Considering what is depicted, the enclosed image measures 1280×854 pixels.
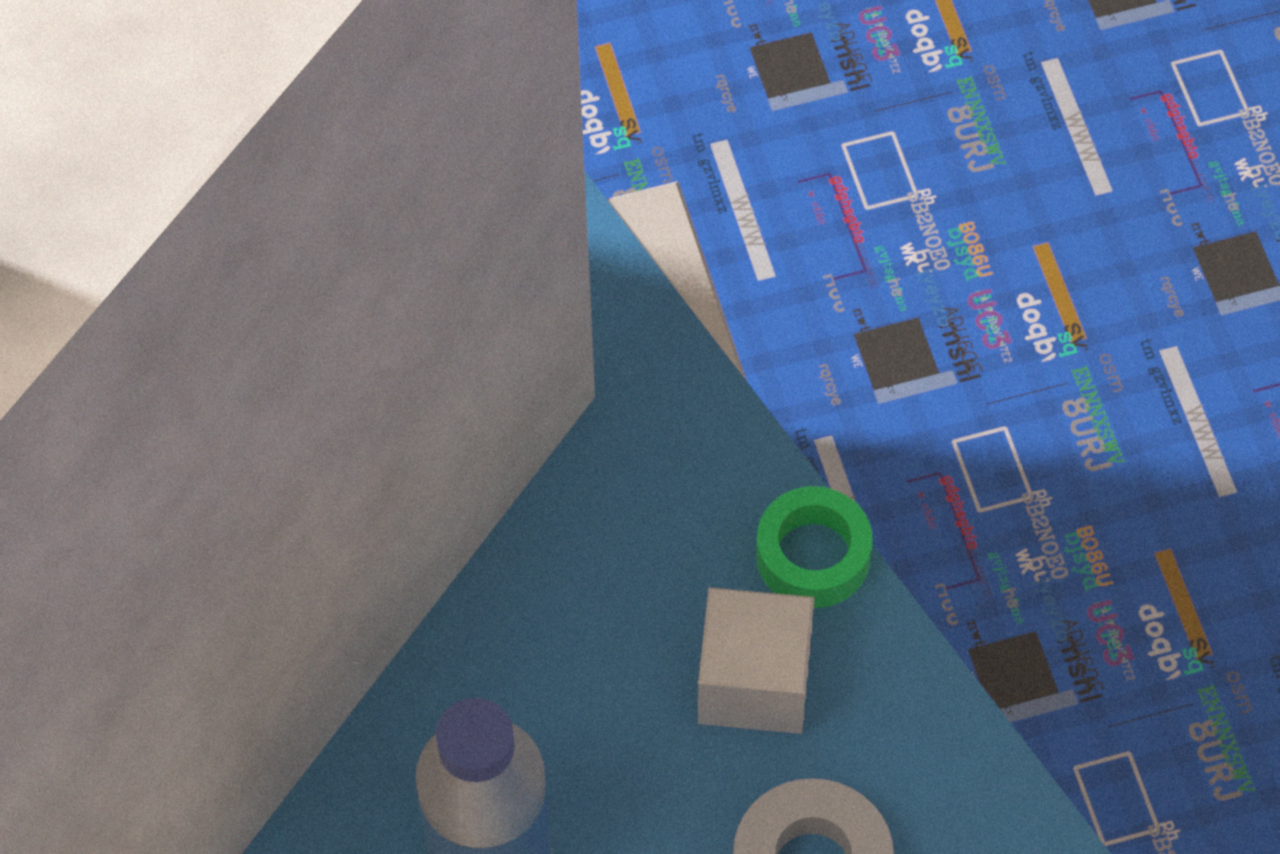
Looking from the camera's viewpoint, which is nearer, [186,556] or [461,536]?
[186,556]

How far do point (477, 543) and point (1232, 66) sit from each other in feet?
4.00

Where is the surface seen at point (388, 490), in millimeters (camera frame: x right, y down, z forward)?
(-101, 25, 1390)

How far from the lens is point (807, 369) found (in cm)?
246.6

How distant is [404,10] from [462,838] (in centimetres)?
36.8

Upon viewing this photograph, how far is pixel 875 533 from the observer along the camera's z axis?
240.4 centimetres

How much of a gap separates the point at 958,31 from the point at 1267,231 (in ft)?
0.92

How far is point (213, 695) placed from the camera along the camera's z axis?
133.6cm

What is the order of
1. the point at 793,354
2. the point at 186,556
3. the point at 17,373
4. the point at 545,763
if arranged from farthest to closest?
the point at 793,354 > the point at 545,763 > the point at 186,556 > the point at 17,373

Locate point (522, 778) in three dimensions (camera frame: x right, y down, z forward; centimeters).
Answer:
(-4.6, 13.8, 136.0)

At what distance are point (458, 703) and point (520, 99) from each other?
237 mm

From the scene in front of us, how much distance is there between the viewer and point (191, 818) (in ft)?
4.55

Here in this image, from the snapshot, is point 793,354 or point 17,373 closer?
point 17,373

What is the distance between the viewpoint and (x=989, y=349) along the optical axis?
8.110ft

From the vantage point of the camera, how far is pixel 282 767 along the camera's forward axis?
1.45 meters

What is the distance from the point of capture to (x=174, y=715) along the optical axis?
1.31 m

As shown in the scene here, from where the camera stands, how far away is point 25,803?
122.8cm
